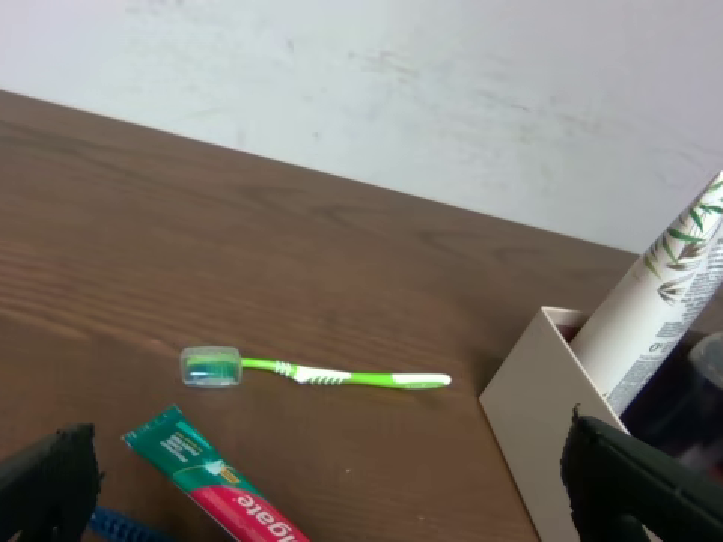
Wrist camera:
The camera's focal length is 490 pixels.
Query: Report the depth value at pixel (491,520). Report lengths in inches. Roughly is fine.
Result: 11 in.
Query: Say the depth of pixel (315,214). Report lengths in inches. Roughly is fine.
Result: 21 in.
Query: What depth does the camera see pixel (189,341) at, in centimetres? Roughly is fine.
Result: 32 cm.
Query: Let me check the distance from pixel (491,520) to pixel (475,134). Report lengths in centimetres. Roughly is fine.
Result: 44 cm.
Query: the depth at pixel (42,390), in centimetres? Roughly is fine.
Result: 26 cm.
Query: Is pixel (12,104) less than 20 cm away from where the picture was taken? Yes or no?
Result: No.
